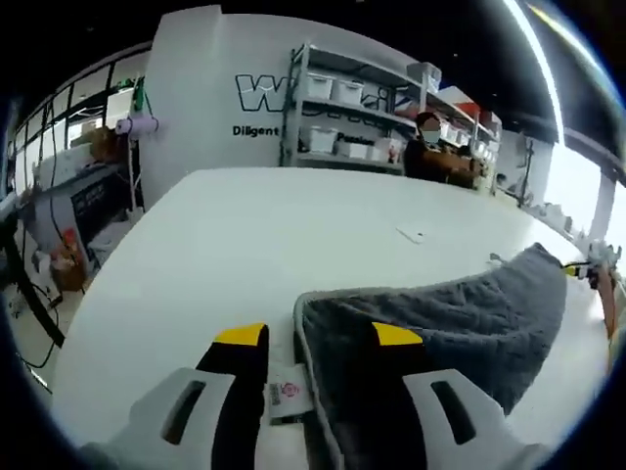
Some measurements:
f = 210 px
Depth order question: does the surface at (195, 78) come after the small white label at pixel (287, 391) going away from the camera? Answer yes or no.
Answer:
yes
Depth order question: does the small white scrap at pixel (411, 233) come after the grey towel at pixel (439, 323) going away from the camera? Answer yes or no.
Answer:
yes
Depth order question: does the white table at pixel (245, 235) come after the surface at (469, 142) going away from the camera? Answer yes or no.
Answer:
no
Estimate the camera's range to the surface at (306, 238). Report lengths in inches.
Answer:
Looks like 11.1 in.
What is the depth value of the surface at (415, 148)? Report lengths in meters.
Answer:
Close to 1.445 m.
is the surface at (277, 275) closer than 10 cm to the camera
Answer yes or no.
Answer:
no
